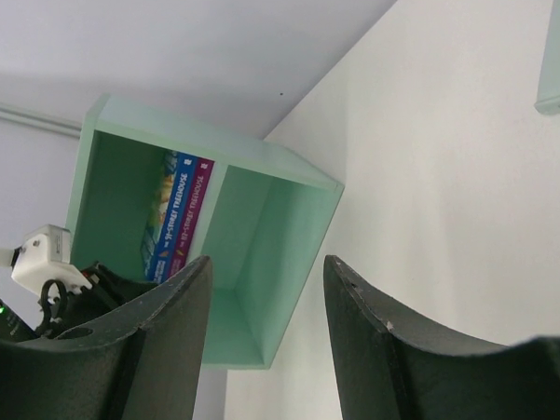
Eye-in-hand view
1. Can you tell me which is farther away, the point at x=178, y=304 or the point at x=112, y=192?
The point at x=112, y=192
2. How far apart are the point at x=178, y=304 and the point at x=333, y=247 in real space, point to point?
45.4 cm
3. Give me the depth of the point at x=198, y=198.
49.0 cm
